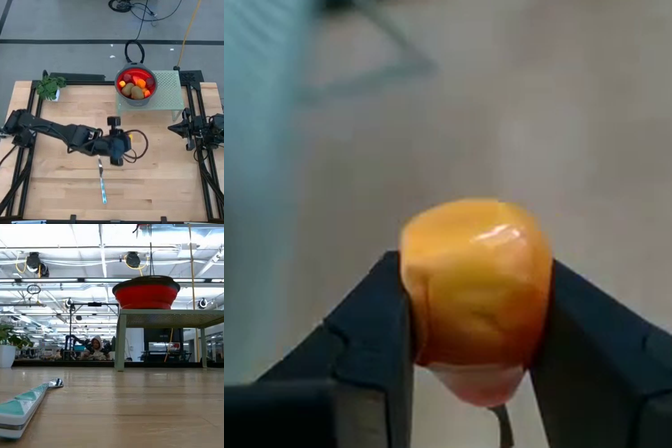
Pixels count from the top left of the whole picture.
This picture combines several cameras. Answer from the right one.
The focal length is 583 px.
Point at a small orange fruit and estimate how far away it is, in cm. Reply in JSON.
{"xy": [477, 289], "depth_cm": 8.6}
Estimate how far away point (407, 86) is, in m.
0.513
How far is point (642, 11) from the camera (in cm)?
42.2
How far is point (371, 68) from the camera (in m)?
0.546
